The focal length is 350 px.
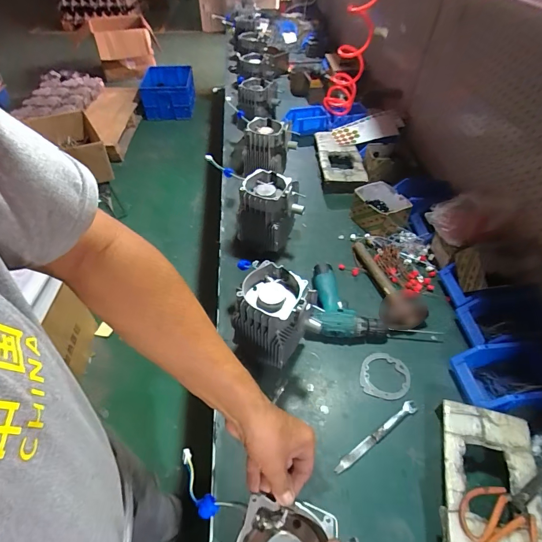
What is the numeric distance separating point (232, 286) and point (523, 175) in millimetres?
774

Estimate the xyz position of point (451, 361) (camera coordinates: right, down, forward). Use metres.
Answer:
(0.378, 0.190, 0.738)

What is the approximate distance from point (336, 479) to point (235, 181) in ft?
3.03

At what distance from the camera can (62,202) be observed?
0.795 feet

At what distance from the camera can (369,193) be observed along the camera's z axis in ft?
3.56

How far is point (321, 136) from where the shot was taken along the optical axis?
4.541 ft

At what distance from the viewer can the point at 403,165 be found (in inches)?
46.37

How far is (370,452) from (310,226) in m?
0.66

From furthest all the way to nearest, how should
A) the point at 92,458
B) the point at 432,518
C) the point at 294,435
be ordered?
the point at 432,518
the point at 294,435
the point at 92,458

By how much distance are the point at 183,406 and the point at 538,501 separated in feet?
3.92

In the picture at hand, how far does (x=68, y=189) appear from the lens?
24.6cm

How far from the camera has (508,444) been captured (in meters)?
0.60

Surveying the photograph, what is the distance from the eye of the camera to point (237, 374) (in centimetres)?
37.2

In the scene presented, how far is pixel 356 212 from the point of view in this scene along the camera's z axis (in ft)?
3.47

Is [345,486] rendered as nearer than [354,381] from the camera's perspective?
Yes

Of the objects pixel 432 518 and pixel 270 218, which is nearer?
pixel 432 518

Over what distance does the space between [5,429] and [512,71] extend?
1177mm

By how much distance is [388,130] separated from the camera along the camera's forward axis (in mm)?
1314

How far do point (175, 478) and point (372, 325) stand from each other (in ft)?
3.10

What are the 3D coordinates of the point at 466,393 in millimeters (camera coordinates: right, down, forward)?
(387, 243, 697)

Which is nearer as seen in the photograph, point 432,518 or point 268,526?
point 268,526

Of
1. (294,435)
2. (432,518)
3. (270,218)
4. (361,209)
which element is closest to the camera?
(294,435)

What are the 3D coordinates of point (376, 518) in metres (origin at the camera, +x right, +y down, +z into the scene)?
(0.173, 0.406, 0.577)
